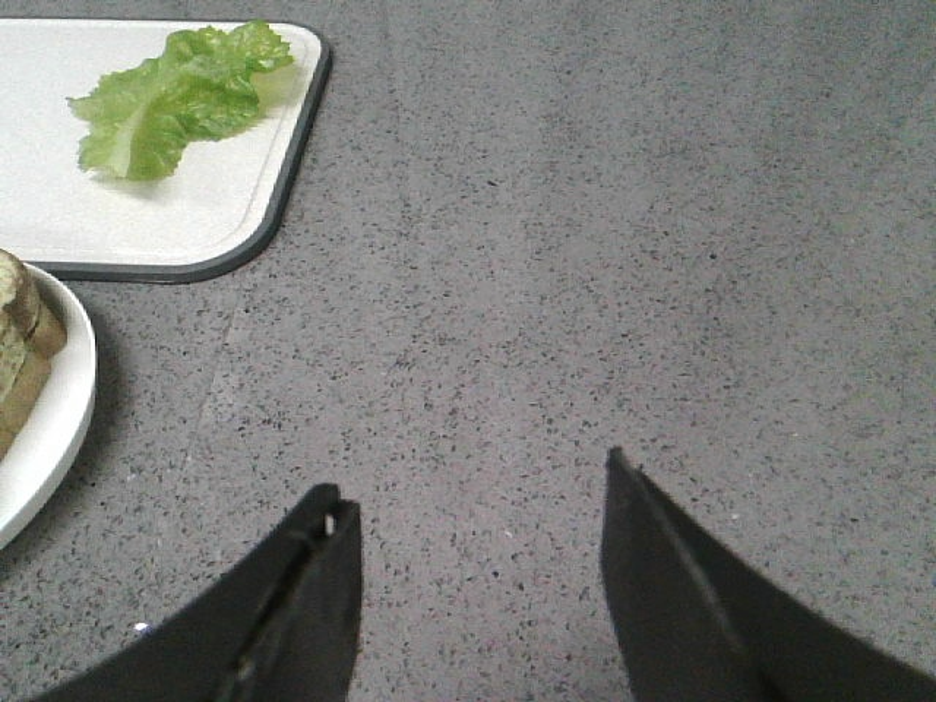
**Which direction, right or left, do you sweep the lettuce to get it closer to the gripper, as the camera sees it?**
Right

**To move the lettuce toward the middle of the image, do I slide it left or right?**
Right

